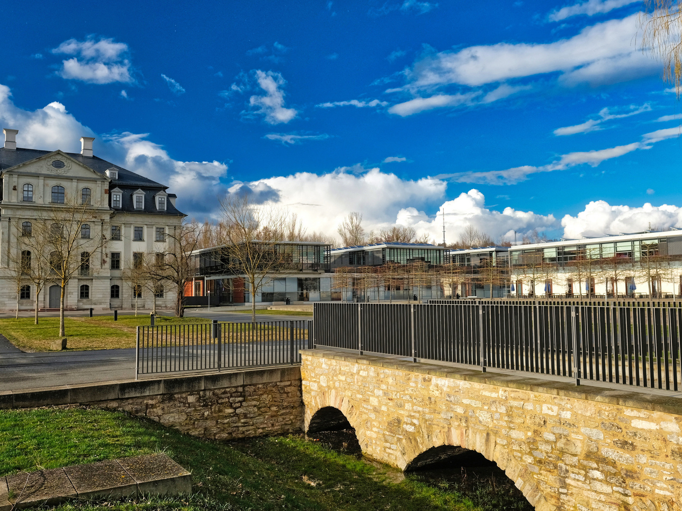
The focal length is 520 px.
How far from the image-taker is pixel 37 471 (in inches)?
217

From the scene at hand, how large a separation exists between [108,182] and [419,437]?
51.3 metres

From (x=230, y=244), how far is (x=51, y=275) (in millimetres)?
16192

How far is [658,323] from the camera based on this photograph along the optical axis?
662 cm

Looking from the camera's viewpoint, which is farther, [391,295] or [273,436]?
[391,295]

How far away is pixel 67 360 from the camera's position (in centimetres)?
1484

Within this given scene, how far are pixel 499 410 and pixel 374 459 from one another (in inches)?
135

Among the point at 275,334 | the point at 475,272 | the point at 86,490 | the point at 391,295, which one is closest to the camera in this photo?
the point at 86,490

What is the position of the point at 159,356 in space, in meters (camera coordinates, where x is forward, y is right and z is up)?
(14.77, -5.14, -2.85)

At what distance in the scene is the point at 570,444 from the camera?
22.3 feet

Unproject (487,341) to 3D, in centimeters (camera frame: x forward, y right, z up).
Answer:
(874, 244, -143)

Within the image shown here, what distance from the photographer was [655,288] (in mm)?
43073

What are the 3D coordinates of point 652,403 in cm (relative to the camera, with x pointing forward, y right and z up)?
(596, 354, -169)

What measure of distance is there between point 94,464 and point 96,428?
2611 millimetres

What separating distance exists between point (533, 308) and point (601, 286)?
148 feet

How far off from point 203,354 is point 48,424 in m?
4.46

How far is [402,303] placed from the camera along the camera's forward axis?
10.4 metres

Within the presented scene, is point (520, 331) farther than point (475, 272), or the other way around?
point (475, 272)

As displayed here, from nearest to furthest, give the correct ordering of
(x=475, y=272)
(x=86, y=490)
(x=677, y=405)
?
(x=86, y=490) → (x=677, y=405) → (x=475, y=272)

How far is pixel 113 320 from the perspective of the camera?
107ft

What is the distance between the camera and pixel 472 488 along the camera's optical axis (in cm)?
914

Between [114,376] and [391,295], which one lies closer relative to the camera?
[114,376]

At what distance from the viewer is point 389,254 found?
2618 inches
